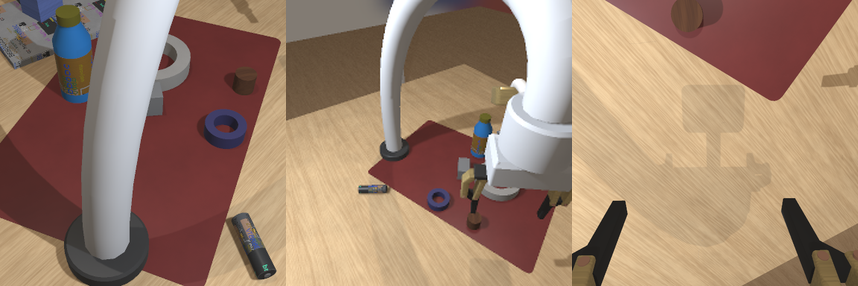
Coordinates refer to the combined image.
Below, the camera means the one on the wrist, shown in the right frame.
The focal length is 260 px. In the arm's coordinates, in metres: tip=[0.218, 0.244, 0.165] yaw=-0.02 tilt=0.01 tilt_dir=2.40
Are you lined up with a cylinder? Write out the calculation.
Cylinder: at (687, 14)
Spot straight below the gripper: (706, 98)
Error right in the picture ≈ -0.018 m
Error up in the picture ≈ 0.093 m
Picture right, in the arm's axes = (cos(yaw), sin(yaw)) = (cos(-0.02), sin(-0.02)) = (1.000, -0.020)
Picture up, in the arm's axes = (-sin(yaw), cos(yaw)) = (0.020, 1.000)
Move = error right · picture right + error up · picture up = -0.018 · (1.000, -0.020) + 0.093 · (0.020, 1.000) = (-0.016, 0.093) m
Target = tip + move = (0.218, 0.244) + (-0.016, 0.093) = (0.202, 0.337) m
Distance to move = √((-0.016)² + 0.093²) = 0.094 m
Lined up (within 0.02 m)? 0.094 ≥ 0.02, so no
